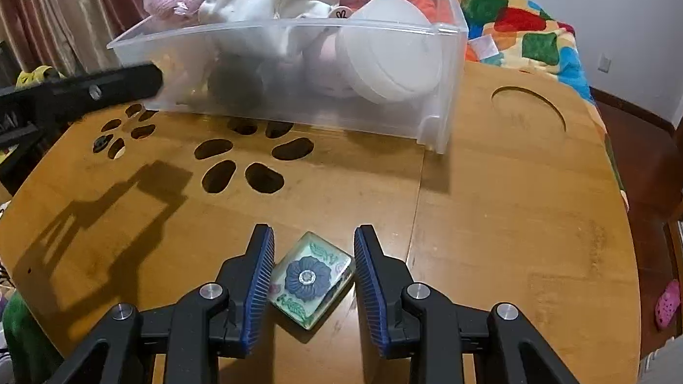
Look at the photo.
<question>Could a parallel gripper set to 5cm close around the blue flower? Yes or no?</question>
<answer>yes</answer>
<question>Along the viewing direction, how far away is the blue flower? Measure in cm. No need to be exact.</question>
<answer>11cm</answer>
